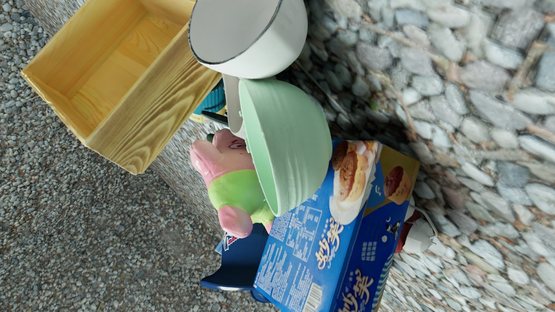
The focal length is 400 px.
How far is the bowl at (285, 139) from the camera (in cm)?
43.2
